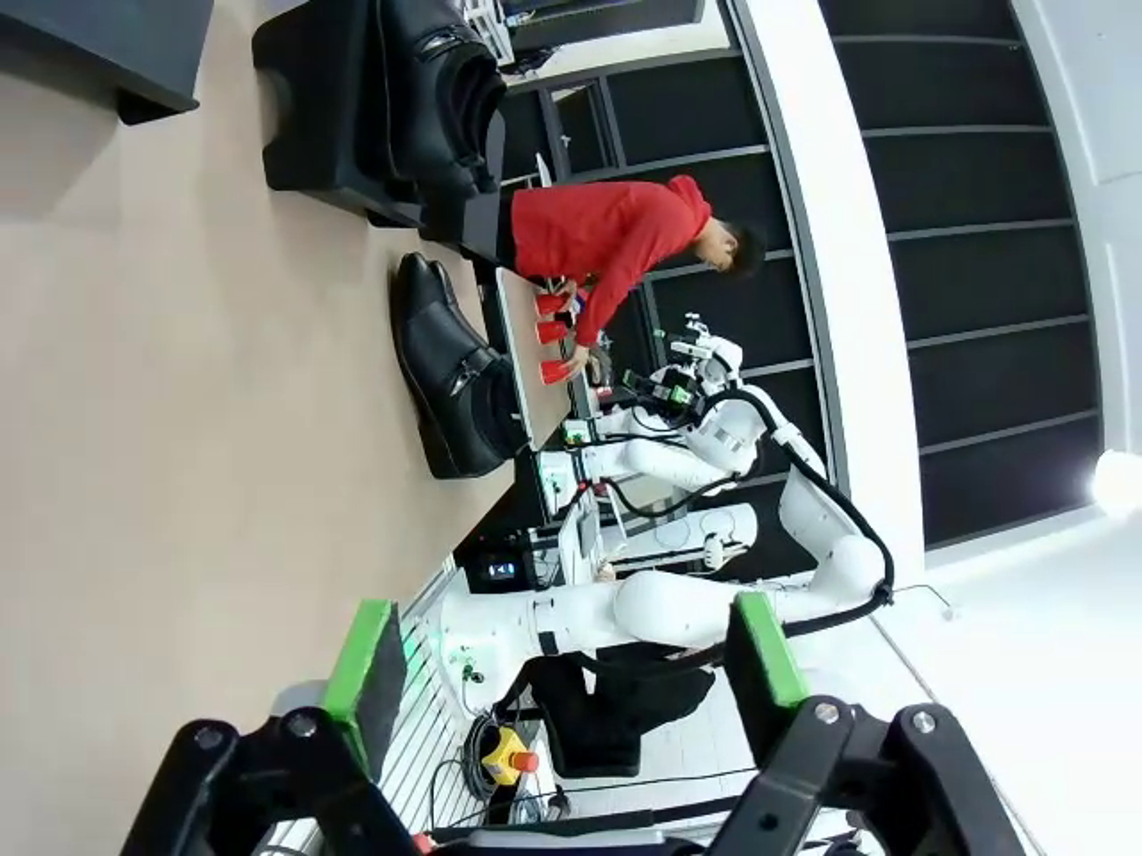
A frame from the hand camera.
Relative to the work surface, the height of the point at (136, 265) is 0 millimeters.
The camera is 262 millimeters above the work surface.
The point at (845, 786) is 286 millimeters above the work surface.
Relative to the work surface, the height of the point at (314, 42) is 54 millimeters.
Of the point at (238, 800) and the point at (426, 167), the point at (238, 800) is higher.
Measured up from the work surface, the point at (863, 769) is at 289 millimeters.
